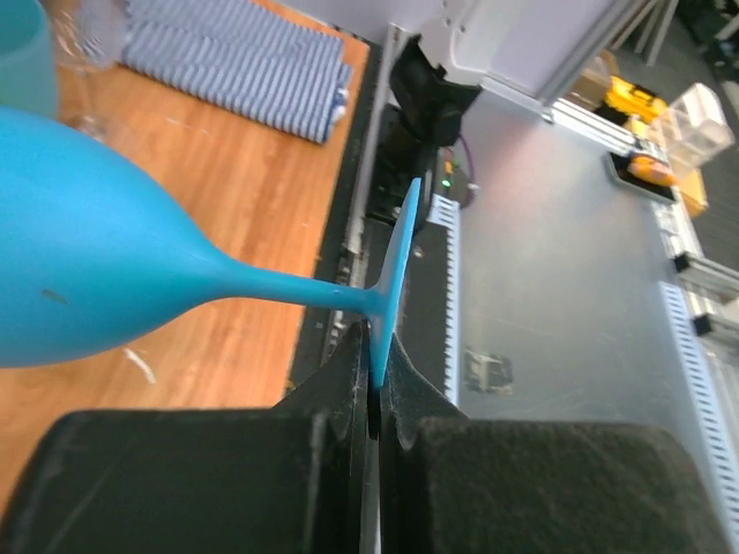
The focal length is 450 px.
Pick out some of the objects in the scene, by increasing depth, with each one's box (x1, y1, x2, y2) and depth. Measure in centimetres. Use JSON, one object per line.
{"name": "clear wine glass", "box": [42, 0, 126, 143], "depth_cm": 31.4}
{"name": "striped cloth towel", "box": [121, 0, 351, 143], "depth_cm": 53.4}
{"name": "clear plastic container", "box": [649, 83, 734, 178], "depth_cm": 178.8}

